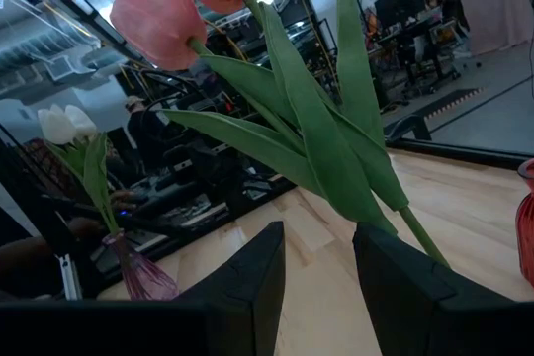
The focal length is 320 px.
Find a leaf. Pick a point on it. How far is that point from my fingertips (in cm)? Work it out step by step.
Where the fingertips would meet: pixel (323, 233), depth ≈ 10.9 cm
Leaf: pixel (244, 134), depth ≈ 13.3 cm
Forward = object depth - fingertip depth = 13.3 - 10.9 = 2.4 cm
Right of the fingertips ≈ -3.0 cm
Down from the fingertips ≈ -3.7 cm
Distance = √(forward² + right² + down²) = √(2.4² + (-3.0)² + (-3.7)²) = 5.3 cm
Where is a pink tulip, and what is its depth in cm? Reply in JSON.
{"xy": [156, 24], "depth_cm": 14.2}
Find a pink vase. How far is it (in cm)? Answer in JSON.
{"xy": [149, 285], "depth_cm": 48.4}
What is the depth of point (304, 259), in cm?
46.3
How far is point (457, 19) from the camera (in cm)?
451.2
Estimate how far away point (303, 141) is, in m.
0.121
